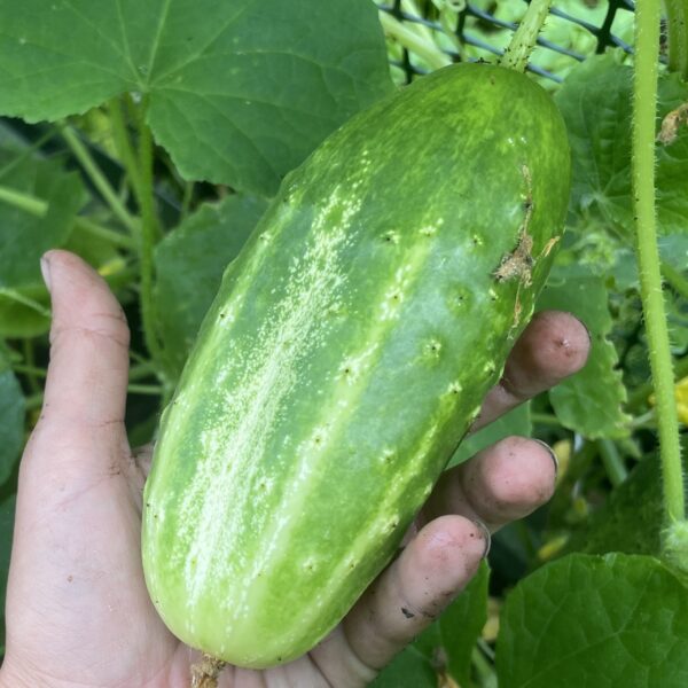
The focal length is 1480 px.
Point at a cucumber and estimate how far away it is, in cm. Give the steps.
Pixel: (349, 358)
Edges: (193, 642), (509, 73)
Apparent span = sqrt((509 - 193)^2 + (642 - 73)^2) = 651 px
True span: about 17.5 cm
Depth = focal length * true span / apparent span = 1480 * 17.5 / 651 = 39.8 cm
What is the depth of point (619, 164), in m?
0.466
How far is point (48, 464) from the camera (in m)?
0.460
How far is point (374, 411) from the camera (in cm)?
39.2
